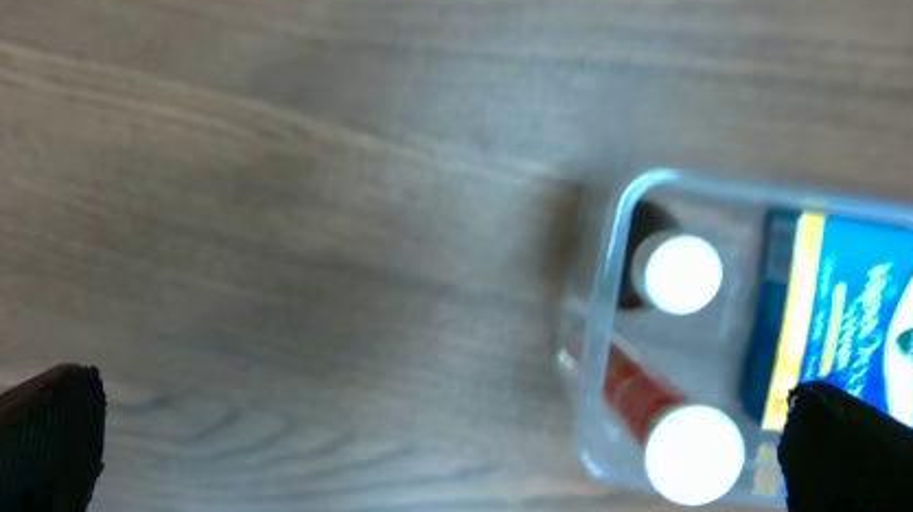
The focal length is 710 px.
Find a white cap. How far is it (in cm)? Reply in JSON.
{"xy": [692, 456], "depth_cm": 24.5}
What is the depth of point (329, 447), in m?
0.378
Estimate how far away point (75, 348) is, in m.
0.370
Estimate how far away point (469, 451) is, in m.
0.382
